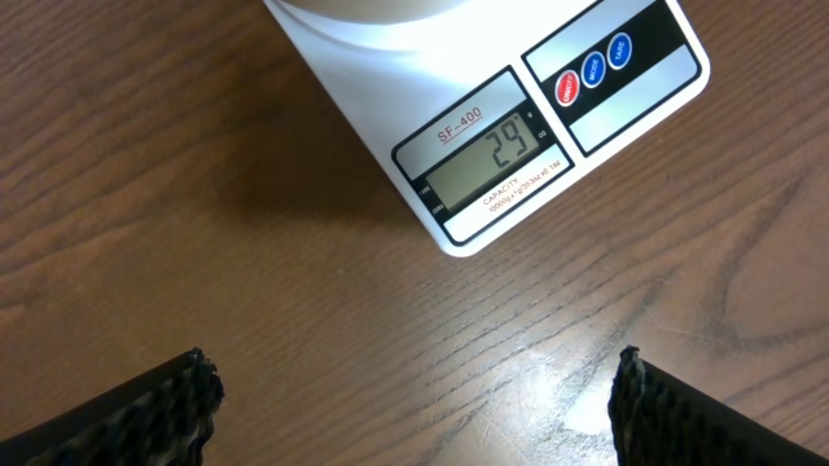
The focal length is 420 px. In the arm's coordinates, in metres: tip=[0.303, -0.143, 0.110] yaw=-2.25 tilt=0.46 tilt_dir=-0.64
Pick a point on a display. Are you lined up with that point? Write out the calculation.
Display: at (508, 143)
Going straight down, the gripper lands at: (420, 299)
Offset right in the picture ≈ 0.040 m
Offset up in the picture ≈ 0.076 m
Picture right, in the arm's axes = (cos(yaw), sin(yaw)) = (cos(-2.25), sin(-2.25)) = (-0.628, -0.778)
Picture up, in the arm's axes = (-sin(yaw), cos(yaw)) = (0.778, -0.628)
Move = offset right × picture right + offset up × picture up = 0.040 × (-0.628, -0.778) + 0.076 × (0.778, -0.628) = (0.034, -0.079) m
Goal = tip + move = (0.303, -0.143) + (0.034, -0.079) = (0.337, -0.222) m
Distance to move = √(0.034² + (-0.079)²) = 0.086 m
Lined up (within 0.02 m)? 0.086 ≥ 0.02, so no
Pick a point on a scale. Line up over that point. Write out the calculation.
Scale: at (494, 95)
Going straight down, the gripper lands at: (420, 299)
Offset right in the picture ≈ 0.032 m
Offset up in the picture ≈ 0.097 m
Picture right, in the arm's axes = (cos(yaw), sin(yaw)) = (cos(-2.25), sin(-2.25)) = (-0.628, -0.778)
Picture up, in the arm's axes = (-sin(yaw), cos(yaw)) = (0.778, -0.628)
Move = offset right × picture right + offset up × picture up = 0.032 × (-0.628, -0.778) + 0.097 × (0.778, -0.628) = (0.055, -0.086) m
Goal = tip + move = (0.303, -0.143) + (0.055, -0.086) = (0.358, -0.229) m
Distance to move = √(0.055² + (-0.086)²) = 0.102 m
Lined up before the move (within 0.02 m)? 0.102 ≥ 0.02, so no
